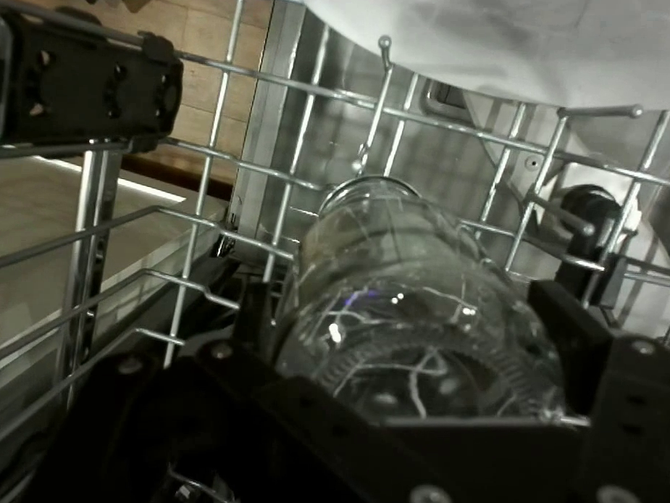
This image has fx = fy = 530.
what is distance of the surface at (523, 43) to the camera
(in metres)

Roughly 0.247 m from the viewpoint.

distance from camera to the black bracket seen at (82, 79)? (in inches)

8.1 in.

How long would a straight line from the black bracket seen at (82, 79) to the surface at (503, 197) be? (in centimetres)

About 22.5 cm, straight-line.

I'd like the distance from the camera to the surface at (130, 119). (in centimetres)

Approximately 25.2 cm.

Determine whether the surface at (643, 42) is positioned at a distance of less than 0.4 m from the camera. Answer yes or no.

yes

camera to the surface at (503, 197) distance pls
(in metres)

It's roughly 0.310 m from the lens.

